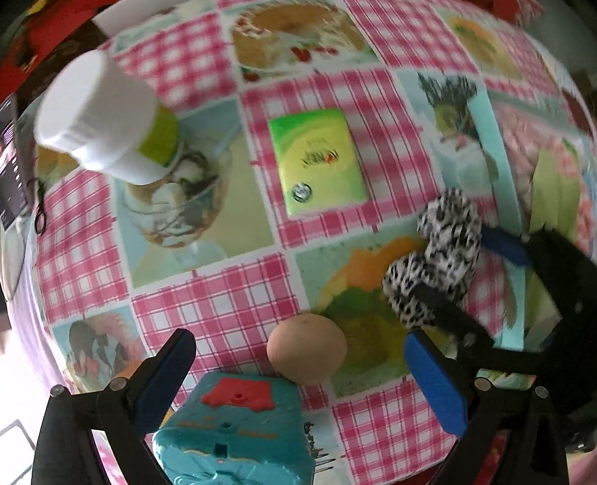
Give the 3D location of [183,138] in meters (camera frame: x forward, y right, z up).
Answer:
(0.154, -0.081, 0.076)

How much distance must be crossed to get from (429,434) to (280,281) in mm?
200

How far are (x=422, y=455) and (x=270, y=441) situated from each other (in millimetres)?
191

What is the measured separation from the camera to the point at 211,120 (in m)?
0.159

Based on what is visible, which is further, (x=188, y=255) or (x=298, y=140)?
(x=188, y=255)

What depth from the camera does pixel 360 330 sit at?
15.7 cm

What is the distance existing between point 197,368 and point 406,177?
0.668 feet

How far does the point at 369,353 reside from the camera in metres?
0.158

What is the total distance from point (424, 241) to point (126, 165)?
0.194 metres

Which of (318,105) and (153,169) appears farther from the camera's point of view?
(318,105)

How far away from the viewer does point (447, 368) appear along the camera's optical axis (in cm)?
7.0

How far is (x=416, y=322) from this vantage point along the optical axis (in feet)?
0.455

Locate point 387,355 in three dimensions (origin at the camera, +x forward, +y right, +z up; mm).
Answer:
(158, 64, -80)

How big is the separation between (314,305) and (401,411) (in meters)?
0.122

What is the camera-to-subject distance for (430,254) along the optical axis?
0.132 m

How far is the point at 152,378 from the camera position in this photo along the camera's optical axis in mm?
67

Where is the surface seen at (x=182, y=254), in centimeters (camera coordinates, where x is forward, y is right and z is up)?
(15.6, -7.9, -0.7)

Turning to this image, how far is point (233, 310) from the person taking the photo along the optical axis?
155 millimetres

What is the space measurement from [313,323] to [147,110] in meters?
0.155

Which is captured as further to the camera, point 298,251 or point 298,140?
point 298,251

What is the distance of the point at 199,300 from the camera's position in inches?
6.08
